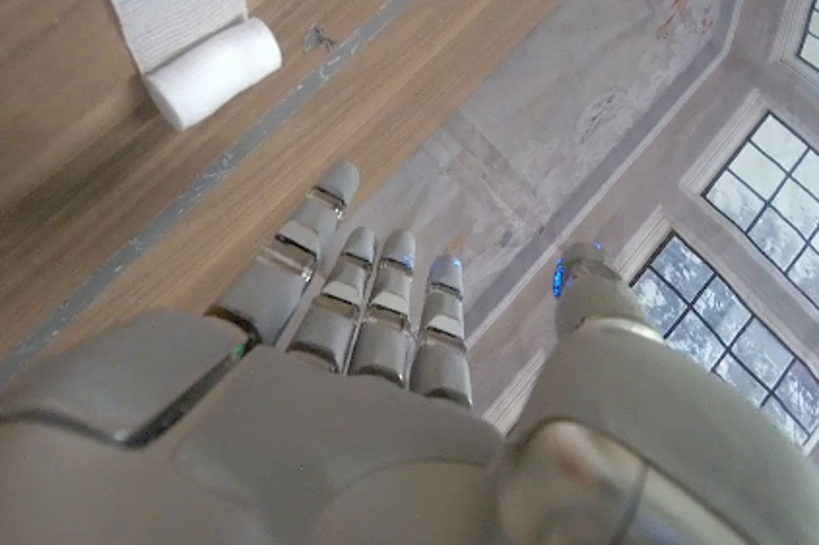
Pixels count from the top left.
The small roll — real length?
around 5.4 cm
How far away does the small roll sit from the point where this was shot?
around 18.2 cm
